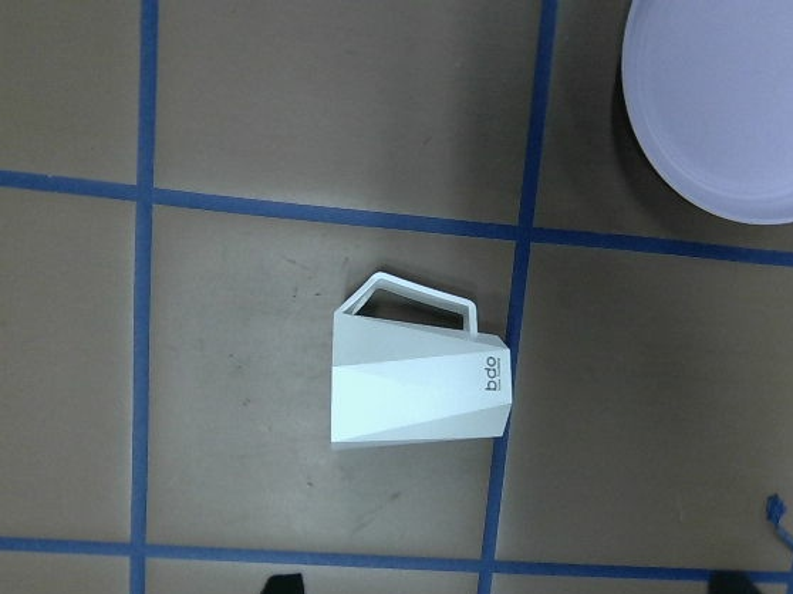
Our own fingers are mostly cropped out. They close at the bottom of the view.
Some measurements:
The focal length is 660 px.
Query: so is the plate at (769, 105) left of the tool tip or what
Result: No
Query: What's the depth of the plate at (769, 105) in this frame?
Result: 431 mm from the camera.
